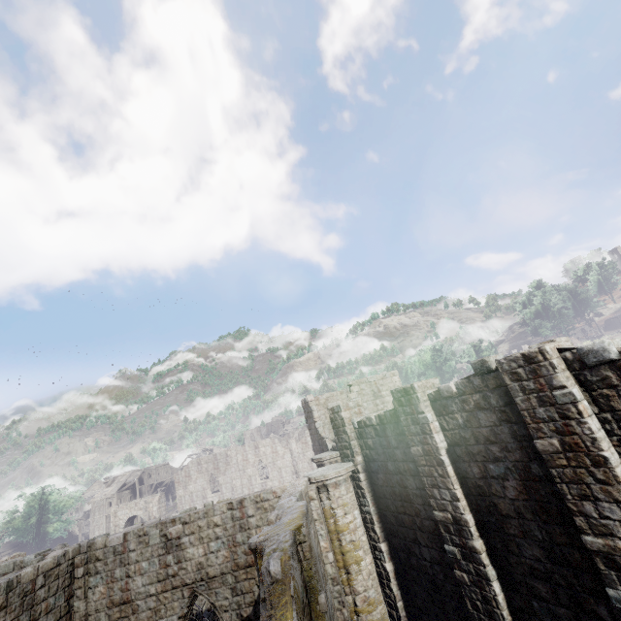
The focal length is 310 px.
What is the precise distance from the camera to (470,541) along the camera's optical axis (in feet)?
30.0

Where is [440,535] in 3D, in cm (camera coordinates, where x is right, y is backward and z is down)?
(442, -1059, 766)

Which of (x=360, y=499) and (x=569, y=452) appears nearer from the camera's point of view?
(x=569, y=452)

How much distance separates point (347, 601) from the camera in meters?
12.0

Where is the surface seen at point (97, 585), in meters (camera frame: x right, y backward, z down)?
(-8.40, -12.24, 10.85)

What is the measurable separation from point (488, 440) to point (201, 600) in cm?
2157

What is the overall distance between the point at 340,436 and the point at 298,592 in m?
8.63

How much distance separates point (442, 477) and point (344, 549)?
5650mm

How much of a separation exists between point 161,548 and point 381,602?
895 centimetres

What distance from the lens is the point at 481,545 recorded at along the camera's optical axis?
8984 mm

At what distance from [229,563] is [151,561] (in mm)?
3155

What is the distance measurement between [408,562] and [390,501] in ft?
6.94

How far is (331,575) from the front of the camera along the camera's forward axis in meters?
11.5

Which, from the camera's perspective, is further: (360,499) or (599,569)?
(360,499)

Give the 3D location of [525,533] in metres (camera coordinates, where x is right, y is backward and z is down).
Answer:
(5.69, -8.22, 5.89)

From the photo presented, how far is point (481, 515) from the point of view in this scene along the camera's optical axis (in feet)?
30.3

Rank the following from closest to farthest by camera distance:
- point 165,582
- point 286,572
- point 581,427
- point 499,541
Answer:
point 286,572
point 581,427
point 499,541
point 165,582

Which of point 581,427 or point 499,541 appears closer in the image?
point 581,427

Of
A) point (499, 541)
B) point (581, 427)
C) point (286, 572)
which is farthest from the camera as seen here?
point (499, 541)

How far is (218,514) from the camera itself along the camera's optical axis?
12.7m

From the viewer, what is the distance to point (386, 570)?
12.4 metres

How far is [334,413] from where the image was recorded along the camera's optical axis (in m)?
15.2

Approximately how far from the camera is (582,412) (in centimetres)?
672
